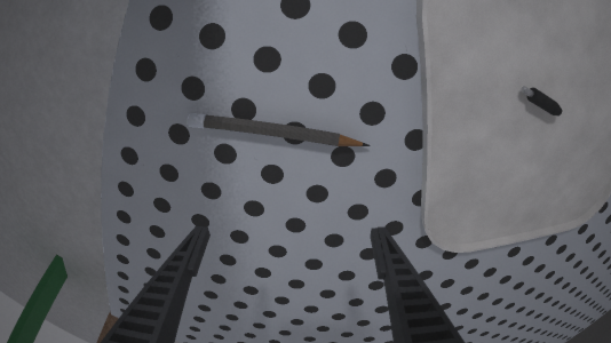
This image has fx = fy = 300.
1. Is the plug inside 9 centimetres of the manipulator's finger tips? Answer yes or no.
No
2. What's the lateral misalignment of the pencil relative to the jaws, in centimeters?
1.9 left
3. Which way is pixel (230, 248) from the fingertips, left or right, and how far, in centimeters?
7.3 left
4. Say how far the tool tip is from the tray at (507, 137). Answer in centimeters. Just the number.
19.9
